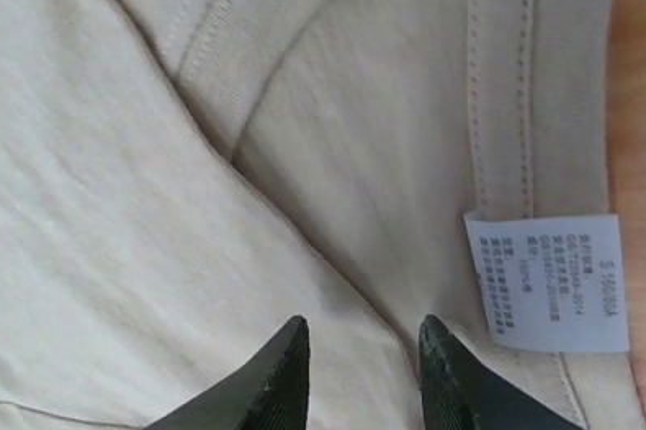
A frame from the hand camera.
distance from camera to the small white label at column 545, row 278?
12.9 cm
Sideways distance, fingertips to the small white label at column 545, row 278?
3.7 cm right
